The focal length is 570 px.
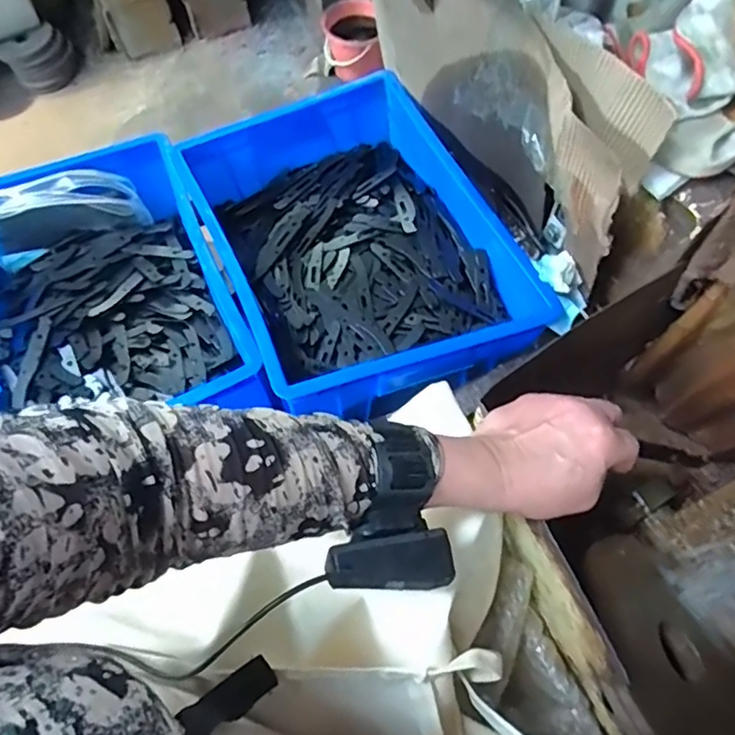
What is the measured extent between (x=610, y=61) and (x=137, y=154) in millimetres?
570

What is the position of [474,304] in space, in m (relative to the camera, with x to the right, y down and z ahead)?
(0.122, -0.072, 0.646)

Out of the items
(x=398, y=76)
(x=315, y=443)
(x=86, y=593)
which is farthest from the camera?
(x=398, y=76)

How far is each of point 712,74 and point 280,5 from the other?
2.064m

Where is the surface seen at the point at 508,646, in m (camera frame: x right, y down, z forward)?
(0.111, 0.220, 0.449)

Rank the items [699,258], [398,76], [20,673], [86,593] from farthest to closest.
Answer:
1. [398,76]
2. [699,258]
3. [86,593]
4. [20,673]

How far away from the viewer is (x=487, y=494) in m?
0.354

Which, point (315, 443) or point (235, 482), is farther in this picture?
point (315, 443)

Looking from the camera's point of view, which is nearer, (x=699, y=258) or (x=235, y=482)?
(x=235, y=482)

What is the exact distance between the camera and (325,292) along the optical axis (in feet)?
2.229

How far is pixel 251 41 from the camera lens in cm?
211.7

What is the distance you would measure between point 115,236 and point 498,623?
0.632m

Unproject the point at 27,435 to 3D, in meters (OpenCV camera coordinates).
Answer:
(-0.134, 0.027, 0.224)

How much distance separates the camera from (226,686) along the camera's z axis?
35.0 centimetres

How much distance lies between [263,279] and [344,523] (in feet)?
1.413

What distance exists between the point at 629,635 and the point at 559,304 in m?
0.301

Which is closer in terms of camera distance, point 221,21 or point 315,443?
point 315,443

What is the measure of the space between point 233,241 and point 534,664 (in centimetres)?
58.5

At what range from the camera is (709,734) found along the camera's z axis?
48.7cm

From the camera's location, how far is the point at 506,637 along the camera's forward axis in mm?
449

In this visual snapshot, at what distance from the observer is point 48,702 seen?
18.2cm

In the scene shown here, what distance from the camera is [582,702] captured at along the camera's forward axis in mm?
439

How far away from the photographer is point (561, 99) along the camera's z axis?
45.9cm
